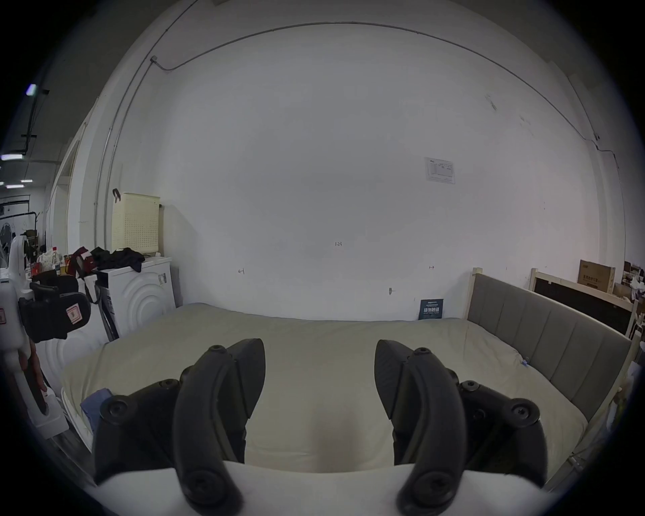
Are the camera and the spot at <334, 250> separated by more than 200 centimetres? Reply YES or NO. NO
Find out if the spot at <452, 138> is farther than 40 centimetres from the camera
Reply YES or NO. YES
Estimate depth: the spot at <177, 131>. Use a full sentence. Looking through the camera, the spot at <177, 131> is about 112.2 centimetres away.
